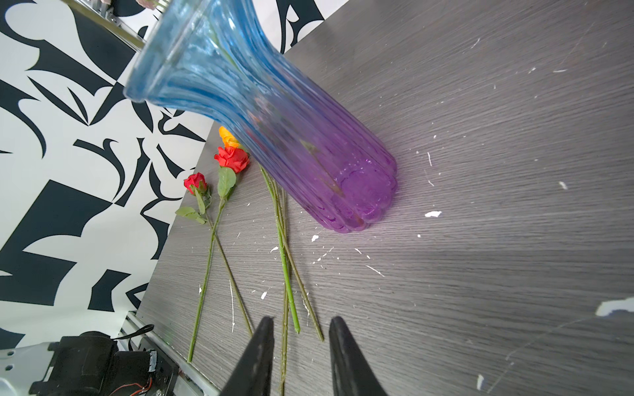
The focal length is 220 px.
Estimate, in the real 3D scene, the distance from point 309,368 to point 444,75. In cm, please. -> 33.3
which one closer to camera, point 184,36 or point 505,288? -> point 184,36
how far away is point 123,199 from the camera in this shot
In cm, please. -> 67.3
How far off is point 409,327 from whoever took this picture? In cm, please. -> 18.1
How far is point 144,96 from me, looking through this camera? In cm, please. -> 11.2
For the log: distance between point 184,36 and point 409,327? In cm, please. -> 23.4
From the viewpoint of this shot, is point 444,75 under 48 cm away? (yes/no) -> yes
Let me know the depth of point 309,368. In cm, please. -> 22.3
